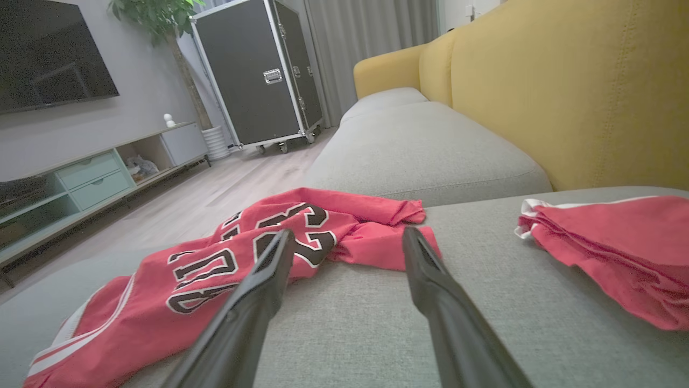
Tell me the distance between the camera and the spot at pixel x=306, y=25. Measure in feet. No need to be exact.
approx. 10 ft
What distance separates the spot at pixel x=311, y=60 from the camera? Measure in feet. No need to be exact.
approx. 10 ft
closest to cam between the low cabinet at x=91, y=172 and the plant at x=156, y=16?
the low cabinet
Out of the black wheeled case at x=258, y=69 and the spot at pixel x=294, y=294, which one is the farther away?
the black wheeled case at x=258, y=69
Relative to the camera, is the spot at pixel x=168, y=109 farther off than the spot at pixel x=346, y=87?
no
